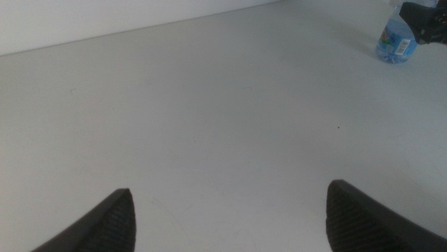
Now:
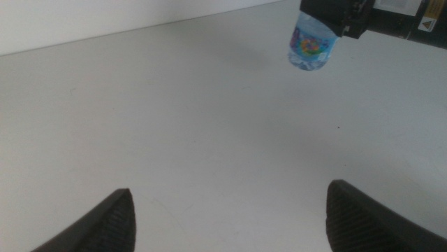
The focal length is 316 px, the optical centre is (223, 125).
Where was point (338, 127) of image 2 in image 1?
[338, 127]
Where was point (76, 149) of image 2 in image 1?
[76, 149]
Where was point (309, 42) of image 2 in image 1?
moved
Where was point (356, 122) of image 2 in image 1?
[356, 122]
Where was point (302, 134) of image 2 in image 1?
[302, 134]
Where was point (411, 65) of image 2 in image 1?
[412, 65]
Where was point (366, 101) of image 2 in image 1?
[366, 101]
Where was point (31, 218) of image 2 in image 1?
[32, 217]
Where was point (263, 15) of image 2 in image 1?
[263, 15]
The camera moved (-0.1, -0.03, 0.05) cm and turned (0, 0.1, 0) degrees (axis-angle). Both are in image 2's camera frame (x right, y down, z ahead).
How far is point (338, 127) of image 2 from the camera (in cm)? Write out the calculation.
Match in image 1: (338, 127)
Lens distortion: small
Without the rotation = (338, 127) rotated by (0, -0.1, 0) degrees = (337, 127)
Shift in x = 337 − 338 = -1 px, too small to triangulate
Depth by eye ≈ 48.8 cm
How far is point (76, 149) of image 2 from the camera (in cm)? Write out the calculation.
Match in image 1: (76, 149)
Lens distortion: small
Without the rotation = (76, 149) rotated by (0, -0.1, 0) degrees = (75, 149)
Shift in x = 75 − 76 = -1 px, too small to triangulate
Depth by eye ≈ 42.0 cm
